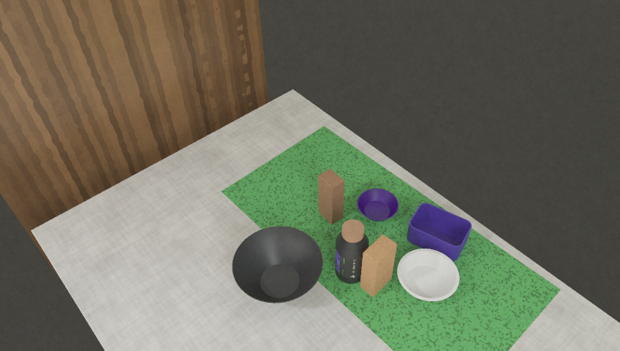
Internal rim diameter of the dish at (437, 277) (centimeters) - 7.9 centimeters
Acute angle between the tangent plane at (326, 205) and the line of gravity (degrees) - 0 degrees
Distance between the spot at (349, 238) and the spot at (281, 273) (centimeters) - 13.5 centimeters
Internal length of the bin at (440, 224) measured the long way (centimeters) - 8.0 centimeters
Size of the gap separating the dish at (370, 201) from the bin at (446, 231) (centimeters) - 2.9 centimeters
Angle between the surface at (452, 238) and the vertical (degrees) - 90 degrees
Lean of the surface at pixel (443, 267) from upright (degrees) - 31 degrees
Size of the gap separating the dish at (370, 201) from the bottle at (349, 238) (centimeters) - 6.6 centimeters
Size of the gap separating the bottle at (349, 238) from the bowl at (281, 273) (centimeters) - 2.0 centimeters
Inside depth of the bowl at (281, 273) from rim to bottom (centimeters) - 4.8 centimeters
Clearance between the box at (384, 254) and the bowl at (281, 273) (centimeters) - 5.3 centimeters
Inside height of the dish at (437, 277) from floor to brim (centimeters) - 2.0 centimeters
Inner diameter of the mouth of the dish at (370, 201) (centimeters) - 6.3 centimeters
